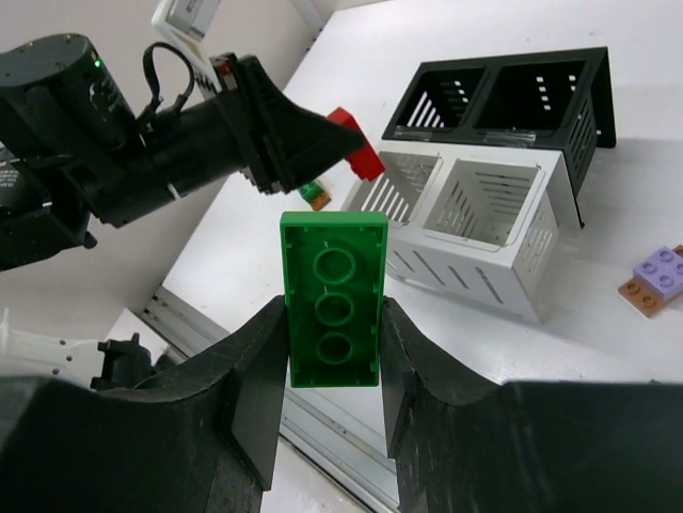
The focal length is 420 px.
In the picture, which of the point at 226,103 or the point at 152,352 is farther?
the point at 152,352

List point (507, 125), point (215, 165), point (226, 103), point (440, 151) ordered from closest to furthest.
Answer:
point (226, 103) → point (215, 165) → point (440, 151) → point (507, 125)

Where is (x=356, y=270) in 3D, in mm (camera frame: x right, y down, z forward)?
(2, 5, 132)

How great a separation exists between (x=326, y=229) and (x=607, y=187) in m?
0.407

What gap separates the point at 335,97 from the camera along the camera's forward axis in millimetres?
765

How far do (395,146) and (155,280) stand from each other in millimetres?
620

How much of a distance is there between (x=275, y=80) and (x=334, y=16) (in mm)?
192

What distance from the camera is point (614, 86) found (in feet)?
1.555

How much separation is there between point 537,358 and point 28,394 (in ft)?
1.363

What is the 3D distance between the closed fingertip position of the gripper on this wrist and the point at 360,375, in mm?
26

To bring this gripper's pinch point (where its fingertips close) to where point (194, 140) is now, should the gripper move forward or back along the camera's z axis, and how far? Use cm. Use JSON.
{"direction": "forward", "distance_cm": 13.8}

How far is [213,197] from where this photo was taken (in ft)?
2.916

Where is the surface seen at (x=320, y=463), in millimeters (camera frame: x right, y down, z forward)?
(-34, 233, 463)

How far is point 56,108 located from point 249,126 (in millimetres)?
112

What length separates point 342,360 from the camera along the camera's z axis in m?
0.142

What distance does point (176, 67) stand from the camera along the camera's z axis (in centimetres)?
78.3

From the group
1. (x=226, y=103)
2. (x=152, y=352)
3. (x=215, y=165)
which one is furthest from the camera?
(x=152, y=352)

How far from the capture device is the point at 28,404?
0.111ft

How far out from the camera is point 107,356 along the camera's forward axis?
498 mm

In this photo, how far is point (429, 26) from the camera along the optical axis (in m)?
0.716

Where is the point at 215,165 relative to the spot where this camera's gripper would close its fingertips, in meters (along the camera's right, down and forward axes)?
(-0.092, -0.082, 0.151)

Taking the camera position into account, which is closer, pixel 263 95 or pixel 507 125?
pixel 263 95

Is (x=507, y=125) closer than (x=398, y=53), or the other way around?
(x=507, y=125)

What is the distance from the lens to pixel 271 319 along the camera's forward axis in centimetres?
11.9

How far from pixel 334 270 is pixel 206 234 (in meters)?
0.712

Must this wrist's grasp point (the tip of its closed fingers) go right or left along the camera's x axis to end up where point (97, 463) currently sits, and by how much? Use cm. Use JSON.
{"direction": "left", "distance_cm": 2.1}

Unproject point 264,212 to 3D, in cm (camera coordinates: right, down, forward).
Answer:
(-14.9, -7.1, 72.1)
